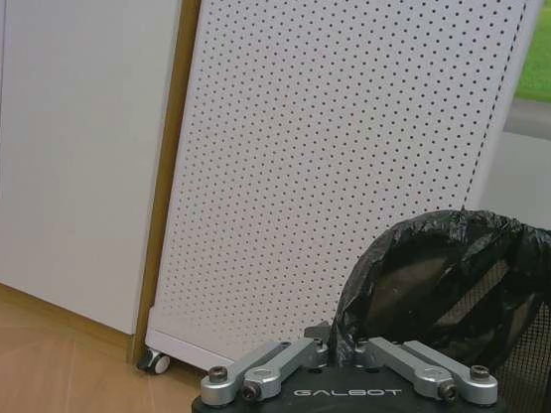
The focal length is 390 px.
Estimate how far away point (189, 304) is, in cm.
78.0
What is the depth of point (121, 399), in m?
0.74
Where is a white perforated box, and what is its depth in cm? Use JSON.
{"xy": [341, 119], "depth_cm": 64.0}
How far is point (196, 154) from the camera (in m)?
0.73
